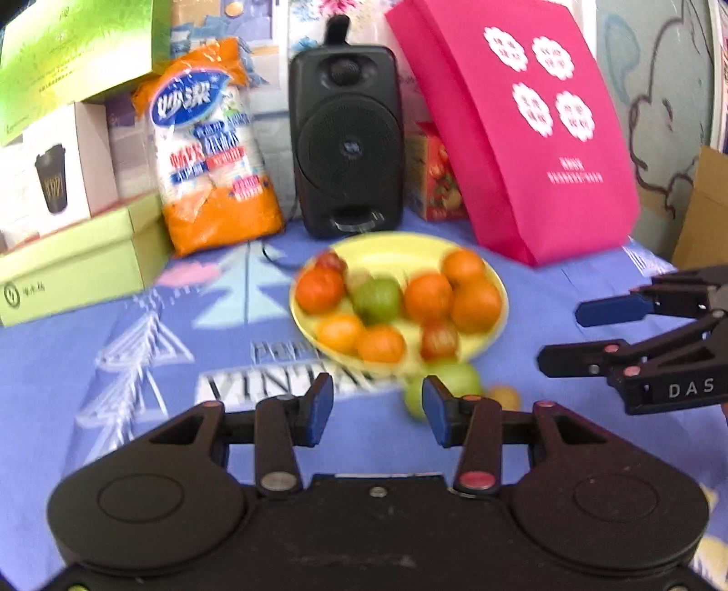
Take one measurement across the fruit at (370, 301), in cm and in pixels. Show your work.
True span ≈ 4.1 cm
Edges: (352, 303), (402, 298)
Apparent span = √((402 − 352)² + (303 − 298)²) = 50 px
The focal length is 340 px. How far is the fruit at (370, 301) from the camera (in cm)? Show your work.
Distance from the camera = focal length × true span / apparent span = 340 × 4.1 / 50 = 27.9 cm
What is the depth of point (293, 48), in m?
0.379
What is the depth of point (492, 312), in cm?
26.0
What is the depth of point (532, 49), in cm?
35.4
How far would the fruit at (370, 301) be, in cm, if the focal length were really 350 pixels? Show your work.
Distance from the camera = focal length × true span / apparent span = 350 × 4.1 / 50 = 28.7 cm
